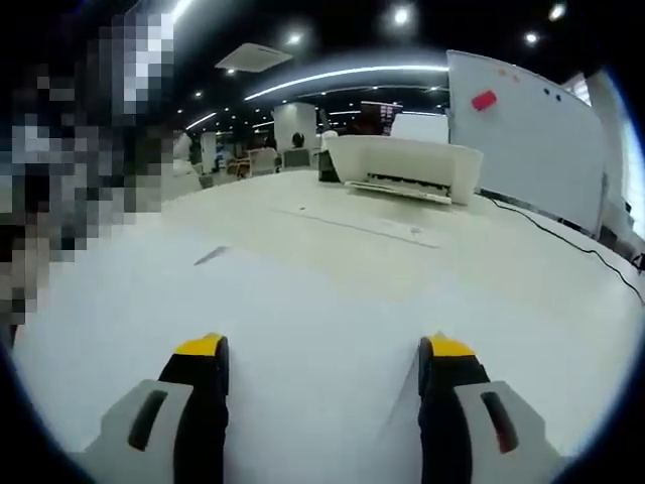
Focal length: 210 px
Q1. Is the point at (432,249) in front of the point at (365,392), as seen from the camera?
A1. No.

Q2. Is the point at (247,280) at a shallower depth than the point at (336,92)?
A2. Yes.

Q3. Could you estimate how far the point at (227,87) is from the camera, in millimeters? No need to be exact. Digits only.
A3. 3228

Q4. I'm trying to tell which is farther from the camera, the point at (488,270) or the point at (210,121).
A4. point at (210,121)

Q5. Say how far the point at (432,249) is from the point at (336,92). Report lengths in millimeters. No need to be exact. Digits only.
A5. 5828

